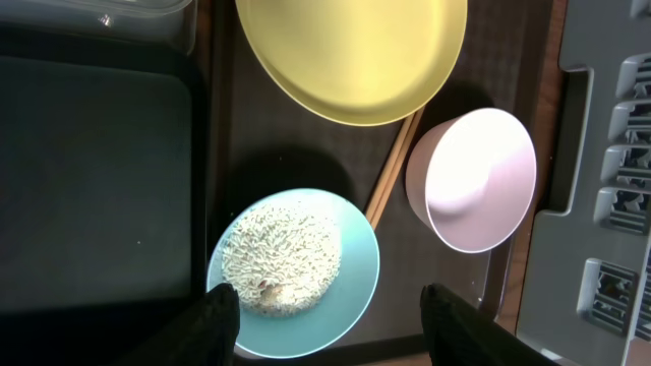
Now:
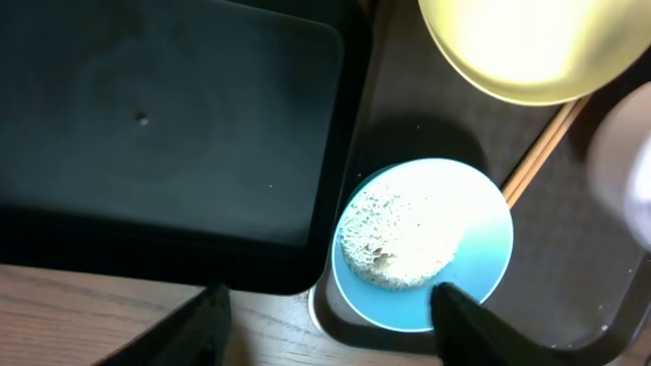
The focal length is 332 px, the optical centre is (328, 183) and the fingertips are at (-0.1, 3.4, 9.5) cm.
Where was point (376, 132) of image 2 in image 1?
[243, 169]
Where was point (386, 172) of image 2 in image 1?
[256, 206]
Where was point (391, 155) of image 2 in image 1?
[259, 189]
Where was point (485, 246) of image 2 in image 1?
[360, 258]
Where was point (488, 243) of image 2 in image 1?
[361, 255]
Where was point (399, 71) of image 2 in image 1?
[251, 109]
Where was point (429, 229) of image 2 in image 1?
[309, 251]
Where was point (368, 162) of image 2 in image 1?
[238, 199]
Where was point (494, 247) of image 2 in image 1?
[367, 258]
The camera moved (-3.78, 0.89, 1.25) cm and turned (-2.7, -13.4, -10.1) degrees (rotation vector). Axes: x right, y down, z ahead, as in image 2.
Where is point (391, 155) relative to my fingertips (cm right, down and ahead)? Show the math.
In image 1: (259, 189)
Lens distortion: small
With the camera's turn undone = (259, 189) rotated by (2.7, 13.4, 10.1) degrees = (339, 168)
Parallax in x = 339 − 391 = -52 px
Pixels from centre = 339 − 328 = 11 px
Depth = (focal length × move right − pixels from centre × move ahead) / parallax = (332 × (-3.78) − 11 × 1.25) / (-52) = (-1254.96 − 13.75) / (-52) = -1268.71 / (-52) = 24.4 cm
Right of the camera = (x − centre x) × depth / focal length = (391 − 328) × 24.4 / 332 = 4.6 cm
Down from the camera = (y − centre y) × depth / focal length = (155 − 183) × 24.4 / 332 = -2.1 cm
From the fingertips = (right, down, depth) − fingertips = (4.6, -2.1, 24.4) − (-0.1, 3.4, 9.5) = (4.7, -5.5, 14.9) cm
Is that point where the fingertips would close? no
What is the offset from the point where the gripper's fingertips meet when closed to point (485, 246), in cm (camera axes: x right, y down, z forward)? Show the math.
In image 1: (360, 258)
Lens distortion: small
With the camera's turn undone = (360, 258) rotated by (2.7, 13.4, 10.1) degrees = (427, 256)
Parallax in x = 427 − 485 = -58 px
Pixels from centre = 427 − 328 = 99 px
Depth = (focal length × move right − pixels from centre × move ahead) / parallax = (332 × (-3.78) − 99 × 1.25) / (-58) = (-1254.96 − 123.75) / (-58) = -1378.71 / (-58) = 23.8 cm
Right of the camera = (x − centre x) × depth / focal length = (485 − 328) × 23.8 / 332 = 11.3 cm
Down from the camera = (y − centre y) × depth / focal length = (246 − 183) × 23.8 / 332 = 4.5 cm
From the fingertips = (right, down, depth) − fingertips = (11.3, 4.5, 23.8) − (-0.1, 3.4, 9.5) = (11.4, 1.1, 14.3) cm
Is that point where the fingertips would close? no
